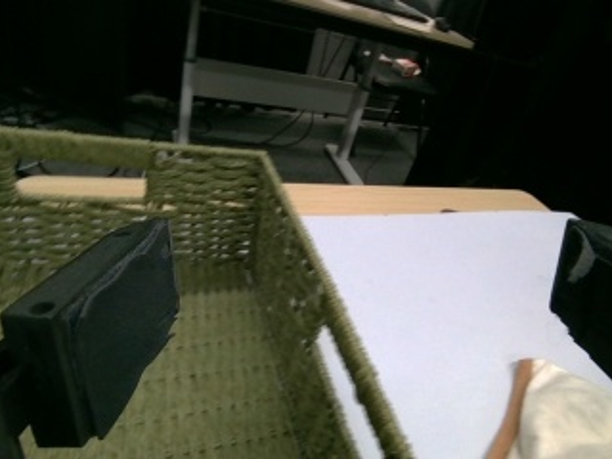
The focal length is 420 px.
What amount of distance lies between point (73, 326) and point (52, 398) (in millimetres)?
12

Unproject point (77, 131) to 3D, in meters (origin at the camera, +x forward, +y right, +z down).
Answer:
(1.676, -0.885, -0.384)

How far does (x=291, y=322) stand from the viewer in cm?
28.0

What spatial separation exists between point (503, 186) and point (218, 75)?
3.829ft

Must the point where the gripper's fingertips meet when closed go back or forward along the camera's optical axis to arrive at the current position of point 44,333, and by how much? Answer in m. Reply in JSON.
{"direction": "back", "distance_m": 0.051}

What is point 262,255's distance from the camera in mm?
339

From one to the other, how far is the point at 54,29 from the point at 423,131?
1.846 metres

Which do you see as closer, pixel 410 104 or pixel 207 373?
pixel 207 373

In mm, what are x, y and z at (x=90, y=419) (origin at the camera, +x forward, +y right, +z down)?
(68, -34, 30)

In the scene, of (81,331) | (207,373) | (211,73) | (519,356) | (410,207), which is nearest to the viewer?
(81,331)

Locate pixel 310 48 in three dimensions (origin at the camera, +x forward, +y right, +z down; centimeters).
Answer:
(203.6, 2.7, -88.7)

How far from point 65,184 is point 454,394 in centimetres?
42.7

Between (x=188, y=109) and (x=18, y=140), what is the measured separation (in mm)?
1425

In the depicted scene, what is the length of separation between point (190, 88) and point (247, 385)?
1481mm

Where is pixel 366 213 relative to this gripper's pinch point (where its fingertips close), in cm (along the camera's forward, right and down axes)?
(43.5, 6.3, -2.9)

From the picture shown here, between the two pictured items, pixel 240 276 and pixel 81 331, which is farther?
pixel 240 276

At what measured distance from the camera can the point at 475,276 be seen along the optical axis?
0.470 m

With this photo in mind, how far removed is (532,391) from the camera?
0.334 m

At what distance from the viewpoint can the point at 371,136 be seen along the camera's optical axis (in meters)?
2.445

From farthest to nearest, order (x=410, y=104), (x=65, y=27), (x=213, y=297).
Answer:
1. (x=410, y=104)
2. (x=65, y=27)
3. (x=213, y=297)

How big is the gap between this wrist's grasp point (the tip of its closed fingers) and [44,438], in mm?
78

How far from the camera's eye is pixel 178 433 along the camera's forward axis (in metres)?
0.259

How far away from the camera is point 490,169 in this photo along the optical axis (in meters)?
1.560

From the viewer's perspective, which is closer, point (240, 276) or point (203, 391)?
point (203, 391)

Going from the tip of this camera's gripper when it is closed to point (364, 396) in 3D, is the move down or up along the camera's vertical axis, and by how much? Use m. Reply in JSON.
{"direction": "down", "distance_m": 0.067}

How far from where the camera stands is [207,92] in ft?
5.476

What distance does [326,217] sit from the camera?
1.605 ft
